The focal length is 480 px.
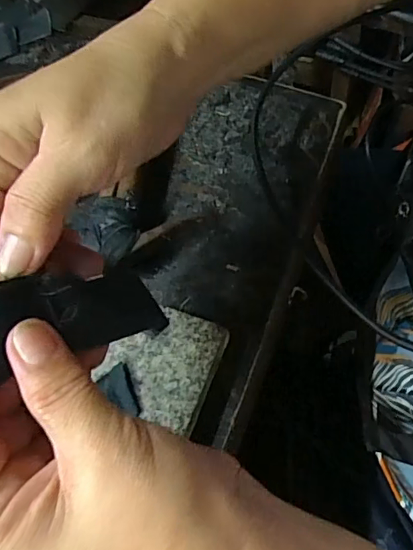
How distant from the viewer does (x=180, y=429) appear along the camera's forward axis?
0.904 ft

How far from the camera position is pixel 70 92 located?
17.7cm

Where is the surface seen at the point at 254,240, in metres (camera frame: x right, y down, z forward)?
(0.034, -0.025, 0.327)

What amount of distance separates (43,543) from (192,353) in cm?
13.6

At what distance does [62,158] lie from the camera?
0.579 ft

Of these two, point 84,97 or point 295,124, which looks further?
point 295,124

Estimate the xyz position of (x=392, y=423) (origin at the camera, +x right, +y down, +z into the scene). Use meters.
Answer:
(0.143, 0.112, 0.366)

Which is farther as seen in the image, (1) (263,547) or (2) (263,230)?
(2) (263,230)

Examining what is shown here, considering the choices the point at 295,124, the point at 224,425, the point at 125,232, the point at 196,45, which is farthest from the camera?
the point at 295,124

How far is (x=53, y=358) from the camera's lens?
18.3cm

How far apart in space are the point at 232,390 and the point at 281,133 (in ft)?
0.620

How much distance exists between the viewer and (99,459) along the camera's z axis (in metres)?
0.169

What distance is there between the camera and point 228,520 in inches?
6.79

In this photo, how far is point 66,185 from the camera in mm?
179

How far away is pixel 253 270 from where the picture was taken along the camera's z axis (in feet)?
1.052

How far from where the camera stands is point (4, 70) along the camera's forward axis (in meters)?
0.418

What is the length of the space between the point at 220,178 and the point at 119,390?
158 millimetres

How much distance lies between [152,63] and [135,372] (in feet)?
0.573

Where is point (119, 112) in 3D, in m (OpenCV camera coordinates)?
(-0.031, -0.060, 0.179)

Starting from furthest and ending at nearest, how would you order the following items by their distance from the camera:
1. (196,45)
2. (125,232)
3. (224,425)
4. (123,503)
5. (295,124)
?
(295,124)
(125,232)
(224,425)
(196,45)
(123,503)

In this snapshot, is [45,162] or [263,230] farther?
[263,230]

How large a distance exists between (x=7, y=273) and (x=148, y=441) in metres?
0.078

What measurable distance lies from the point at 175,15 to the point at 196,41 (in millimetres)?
13
